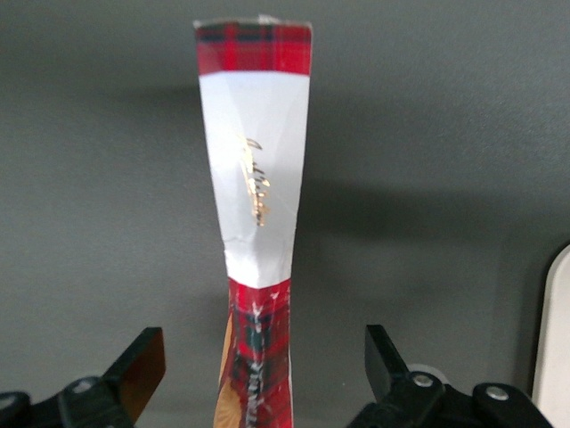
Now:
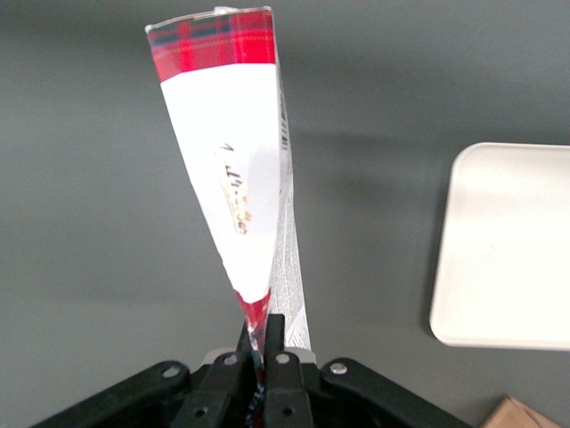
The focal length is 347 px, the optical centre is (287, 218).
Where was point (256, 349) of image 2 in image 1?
on the gripper
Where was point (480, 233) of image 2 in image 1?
out of view
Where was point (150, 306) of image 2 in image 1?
out of view
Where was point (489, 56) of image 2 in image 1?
out of view
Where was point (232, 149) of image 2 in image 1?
moved
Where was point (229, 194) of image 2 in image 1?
moved
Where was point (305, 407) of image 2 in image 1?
on the gripper
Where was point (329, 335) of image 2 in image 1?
out of view
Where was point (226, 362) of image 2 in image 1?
on the gripper
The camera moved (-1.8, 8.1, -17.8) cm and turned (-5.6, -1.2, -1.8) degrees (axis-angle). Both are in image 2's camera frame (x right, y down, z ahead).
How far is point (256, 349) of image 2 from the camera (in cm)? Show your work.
In image 1: it moves with the camera, so can't triangulate
Estimated depth: about 12.6 cm
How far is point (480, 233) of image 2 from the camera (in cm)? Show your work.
In image 1: out of view, so can't triangulate
Estimated depth: about 43.0 cm
